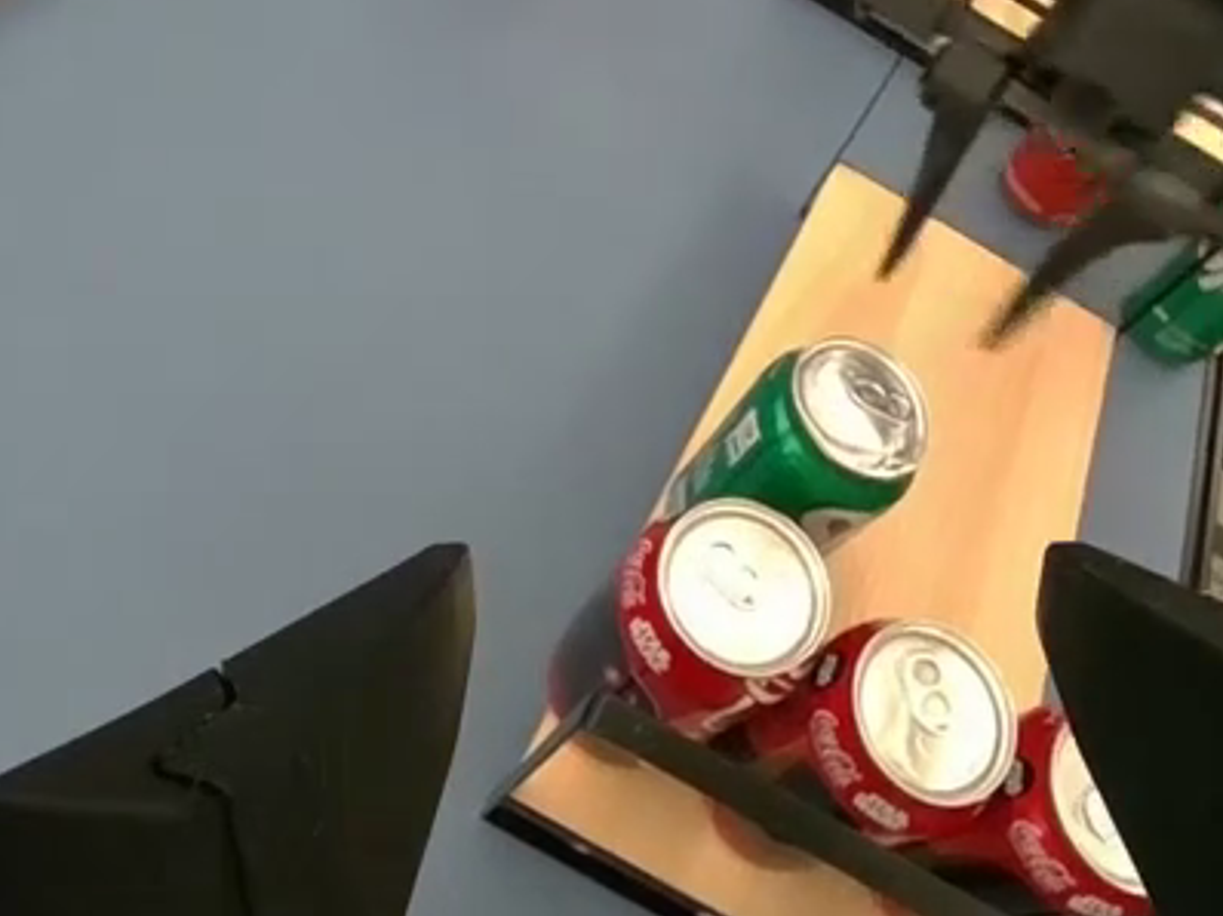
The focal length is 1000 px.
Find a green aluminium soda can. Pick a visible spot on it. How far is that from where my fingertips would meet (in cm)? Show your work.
Where the fingertips would meet: at (759, 590), depth ≈ 11.0 cm
Green aluminium soda can: at (818, 441), depth ≈ 31.3 cm
Forward = object depth - fingertip depth = 31.3 - 11.0 = 20.3 cm
Right of the fingertips ≈ 3.8 cm
Down from the fingertips ≈ -1.1 cm
Total distance = √(forward² + right² + down²) = √(20.3² + 3.8² + (-1.1)²) = 20.7 cm
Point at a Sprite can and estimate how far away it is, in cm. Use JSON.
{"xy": [1193, 308], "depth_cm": 62.9}
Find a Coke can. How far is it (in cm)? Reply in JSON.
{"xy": [1049, 185], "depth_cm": 66.7}
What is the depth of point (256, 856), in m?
0.062
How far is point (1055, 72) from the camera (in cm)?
34.5
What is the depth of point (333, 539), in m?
0.421
